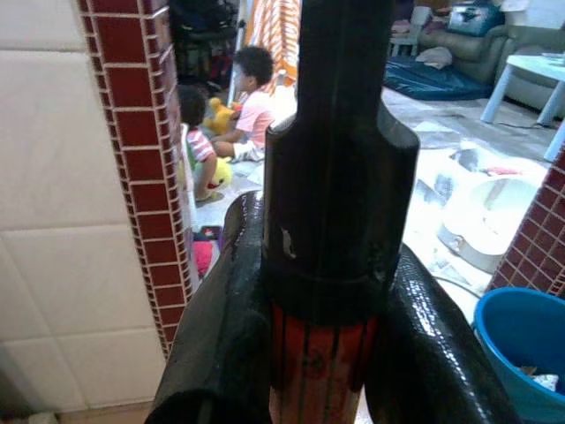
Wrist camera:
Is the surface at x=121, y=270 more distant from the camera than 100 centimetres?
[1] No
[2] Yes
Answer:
1
